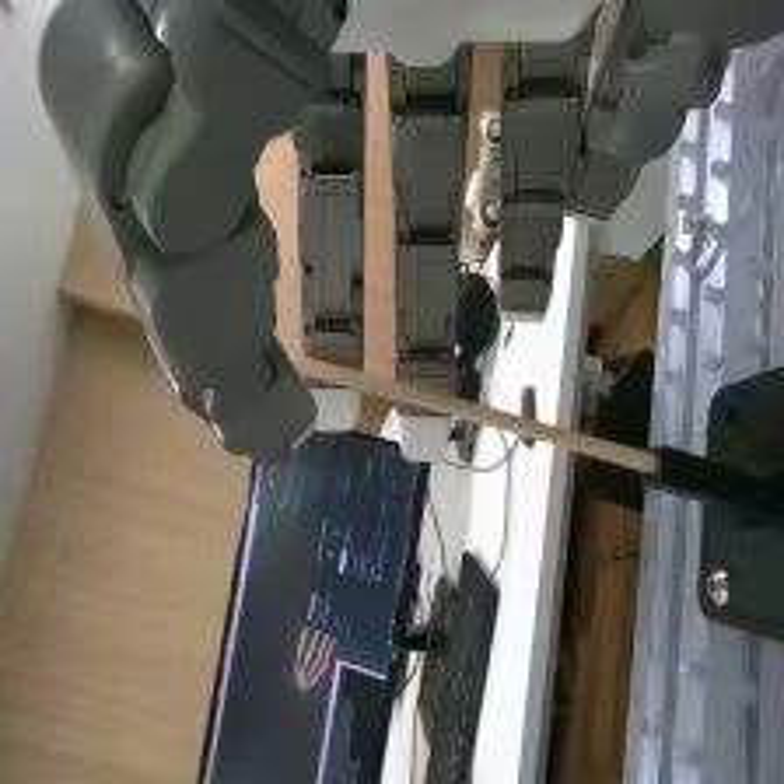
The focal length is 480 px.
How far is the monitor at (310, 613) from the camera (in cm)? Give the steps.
Actual size ≈ 31.0 cm
Opposite edges: (234, 600), (403, 630)
Size in the image = √((403 - 234)² + (630 - 600)²) = 172 px
Depth = focal length · actual size / size in the image = 480 · 31.0 / 172 = 86.5 cm
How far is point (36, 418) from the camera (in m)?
2.39
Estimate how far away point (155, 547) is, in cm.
242.3
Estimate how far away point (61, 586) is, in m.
2.36
